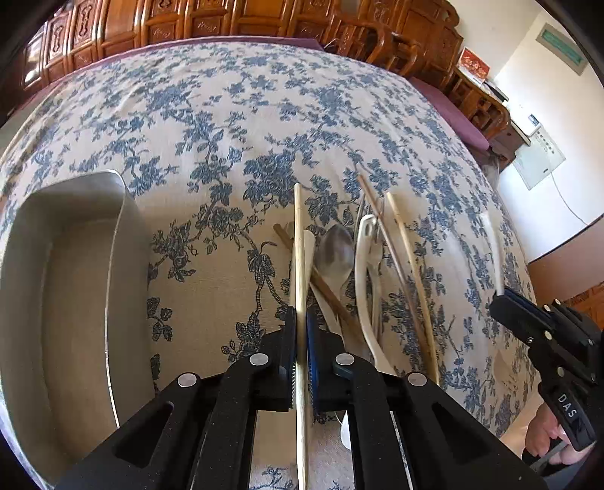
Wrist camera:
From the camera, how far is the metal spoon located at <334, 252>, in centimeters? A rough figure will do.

18 cm

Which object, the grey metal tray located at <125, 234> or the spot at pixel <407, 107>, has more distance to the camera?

The spot at pixel <407, 107>

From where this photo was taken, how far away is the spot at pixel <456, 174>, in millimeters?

293 mm

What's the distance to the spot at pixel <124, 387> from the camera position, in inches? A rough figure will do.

3 in

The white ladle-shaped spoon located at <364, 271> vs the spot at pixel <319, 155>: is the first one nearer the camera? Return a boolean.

True

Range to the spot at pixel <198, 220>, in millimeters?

159 mm

